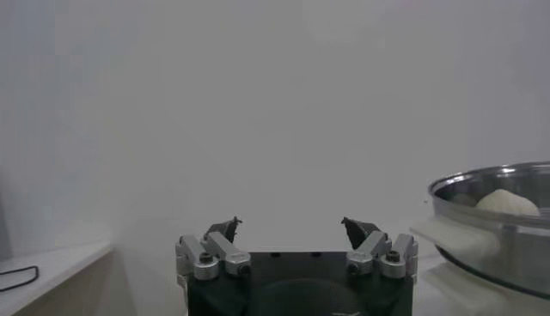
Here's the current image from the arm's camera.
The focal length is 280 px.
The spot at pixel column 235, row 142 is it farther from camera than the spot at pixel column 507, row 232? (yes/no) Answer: yes
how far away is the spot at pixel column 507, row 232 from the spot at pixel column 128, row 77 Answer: 0.663 m
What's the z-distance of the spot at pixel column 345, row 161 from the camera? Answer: 0.626 m
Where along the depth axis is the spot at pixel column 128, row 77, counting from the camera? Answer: 0.588 m
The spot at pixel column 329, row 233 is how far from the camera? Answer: 0.647 m
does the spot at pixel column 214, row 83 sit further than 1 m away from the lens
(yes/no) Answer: no
